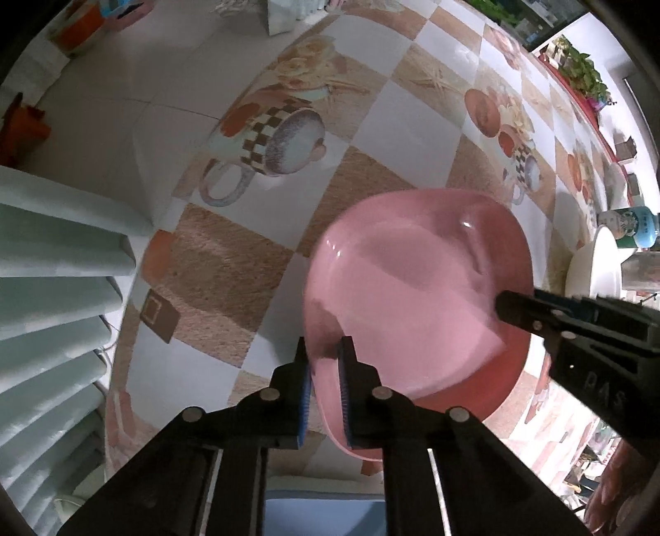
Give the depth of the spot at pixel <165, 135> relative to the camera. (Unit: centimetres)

Somewhere near 39.9 cm.

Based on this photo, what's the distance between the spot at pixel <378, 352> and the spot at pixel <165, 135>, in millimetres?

576 mm or so.

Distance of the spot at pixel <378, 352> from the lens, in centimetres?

The depth is 12.9 cm.

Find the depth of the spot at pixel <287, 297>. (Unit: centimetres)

Its depth is about 12.1 cm.

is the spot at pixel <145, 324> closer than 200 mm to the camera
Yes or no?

Yes

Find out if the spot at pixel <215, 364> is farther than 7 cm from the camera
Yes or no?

Yes

